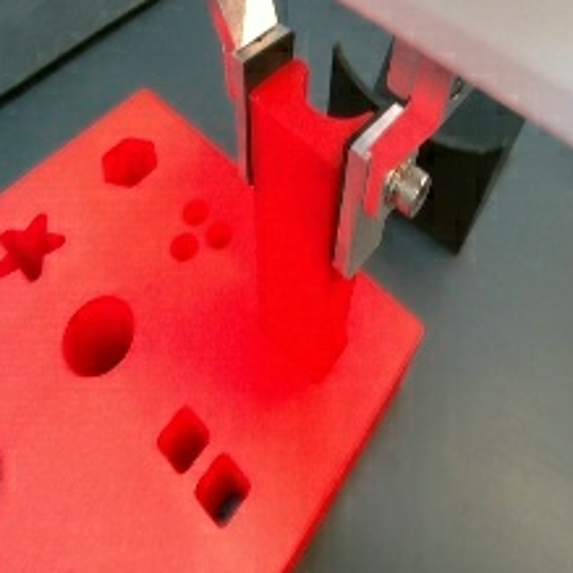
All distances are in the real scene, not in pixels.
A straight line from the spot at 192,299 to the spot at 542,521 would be eight inches long.
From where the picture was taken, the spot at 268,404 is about seven inches away.
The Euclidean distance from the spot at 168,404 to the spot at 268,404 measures two inches.
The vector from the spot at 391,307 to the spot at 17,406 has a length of seven inches.
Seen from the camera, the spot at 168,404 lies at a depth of seven inches.
